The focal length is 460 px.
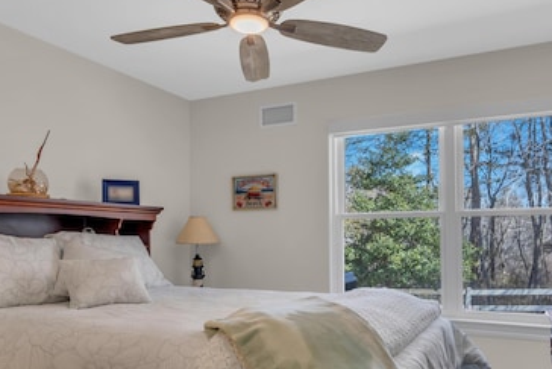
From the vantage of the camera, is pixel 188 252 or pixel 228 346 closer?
pixel 228 346

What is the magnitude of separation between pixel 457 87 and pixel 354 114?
841 mm

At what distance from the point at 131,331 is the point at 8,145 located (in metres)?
2.08

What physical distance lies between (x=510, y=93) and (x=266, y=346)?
287 centimetres

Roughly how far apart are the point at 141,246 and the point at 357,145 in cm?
195

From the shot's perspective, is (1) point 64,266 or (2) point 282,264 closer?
(1) point 64,266

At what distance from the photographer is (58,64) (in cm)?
352

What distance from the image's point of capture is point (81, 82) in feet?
12.1

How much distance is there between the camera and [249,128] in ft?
14.4

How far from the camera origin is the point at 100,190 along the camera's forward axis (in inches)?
147

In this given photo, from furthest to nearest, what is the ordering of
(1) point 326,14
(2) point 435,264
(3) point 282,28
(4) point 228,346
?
(2) point 435,264 → (1) point 326,14 → (3) point 282,28 → (4) point 228,346

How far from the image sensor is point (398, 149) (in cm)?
380

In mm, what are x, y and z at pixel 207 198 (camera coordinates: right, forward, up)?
(-662, 4572, -149)

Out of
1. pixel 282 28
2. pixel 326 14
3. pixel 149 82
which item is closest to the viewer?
pixel 282 28

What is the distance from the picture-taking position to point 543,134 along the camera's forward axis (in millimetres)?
3262

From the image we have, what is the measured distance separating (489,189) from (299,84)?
184cm

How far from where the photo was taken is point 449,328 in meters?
2.36

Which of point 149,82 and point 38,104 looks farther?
point 149,82

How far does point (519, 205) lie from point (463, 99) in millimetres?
901

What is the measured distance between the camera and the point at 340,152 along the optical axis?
403cm

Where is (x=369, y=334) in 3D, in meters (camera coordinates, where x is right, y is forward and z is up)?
(0.32, 1.49, -0.51)

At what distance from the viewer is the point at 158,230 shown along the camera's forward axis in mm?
4241

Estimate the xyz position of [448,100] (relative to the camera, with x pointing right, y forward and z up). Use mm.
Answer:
(1328, 3519, 631)
